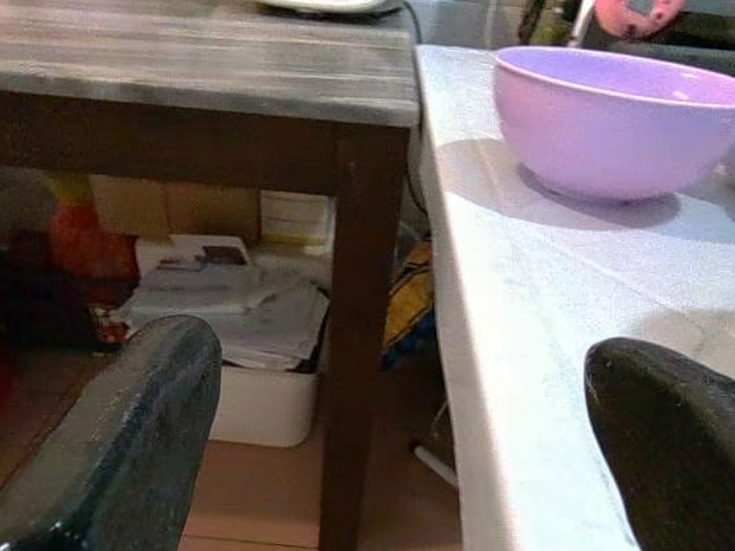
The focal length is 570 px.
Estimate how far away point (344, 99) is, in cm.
45.0
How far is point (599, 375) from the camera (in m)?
0.097
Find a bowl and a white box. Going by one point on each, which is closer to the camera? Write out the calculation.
Bowl: pixel (606, 126), depth: about 26.7 cm
White box: pixel (268, 407), depth: about 96.0 cm
Comparison: 26.7 < 96.0
Closer to the camera: bowl
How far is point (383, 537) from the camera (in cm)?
90.5
